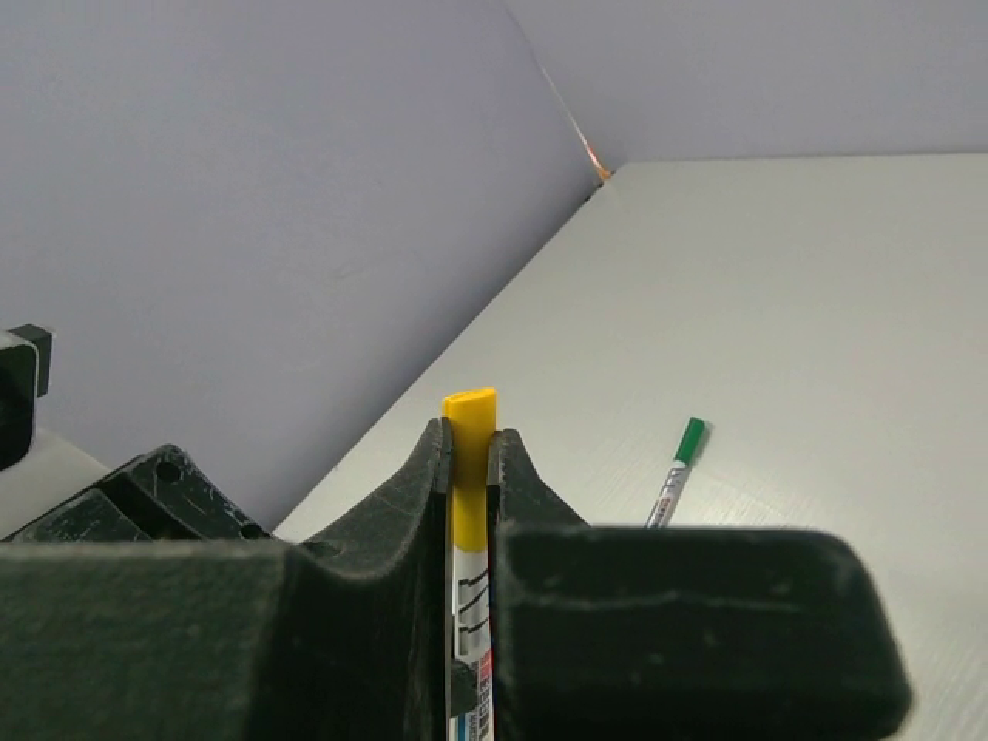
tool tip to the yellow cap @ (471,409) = 0.4 in
